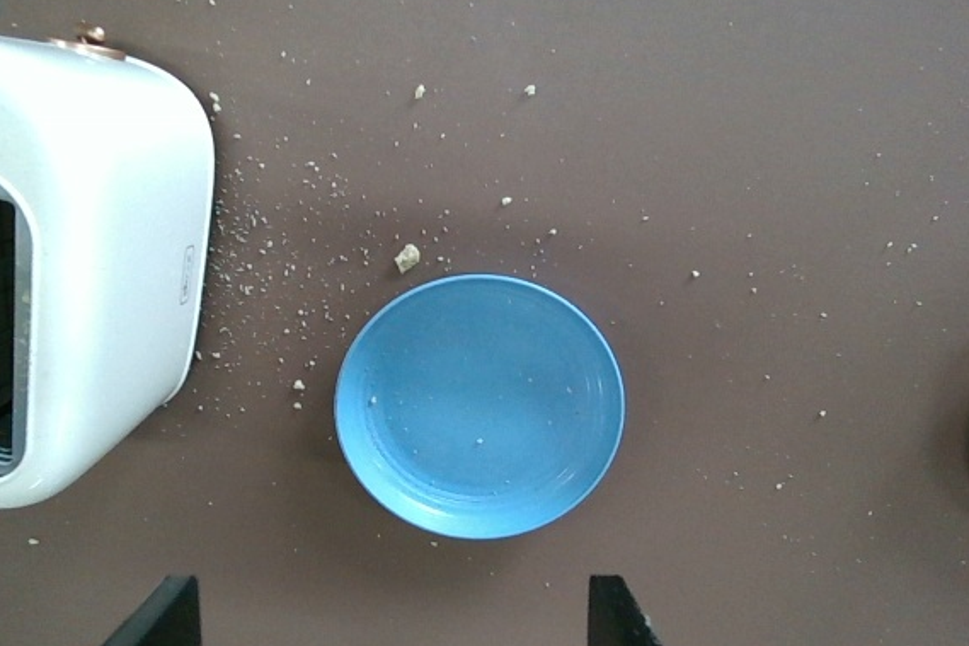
The round blue plate at pixel x=479, y=404 is staying where it is; to get the white two-slot toaster there, must it go farther from the camera or closer to it?
Farther

in the photo, which way should the gripper shift sideways to get out of the way of the white two-slot toaster?
Right

Does the round blue plate at pixel x=479, y=404 have to be pushed rightward to align with the gripper, assuming the gripper remains in place?
No

which way does the round blue plate at pixel x=479, y=404 move in the image to get to the white two-slot toaster, up or down?
Up

